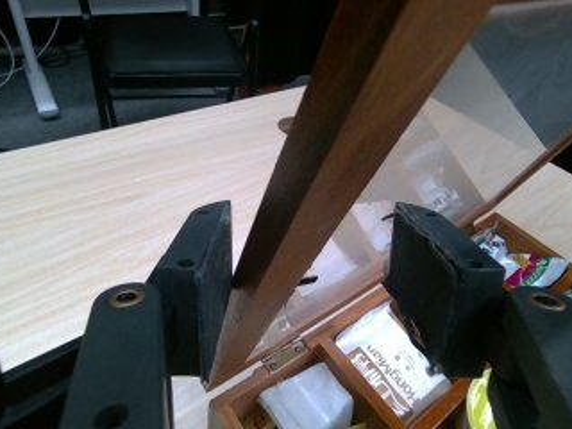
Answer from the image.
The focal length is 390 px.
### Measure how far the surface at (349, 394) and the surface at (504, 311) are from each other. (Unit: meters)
0.14 m

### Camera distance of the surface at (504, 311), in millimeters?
70 mm

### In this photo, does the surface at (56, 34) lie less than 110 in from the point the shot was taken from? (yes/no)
yes

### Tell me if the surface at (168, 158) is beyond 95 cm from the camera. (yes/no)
no

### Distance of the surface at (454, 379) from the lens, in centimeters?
21 cm

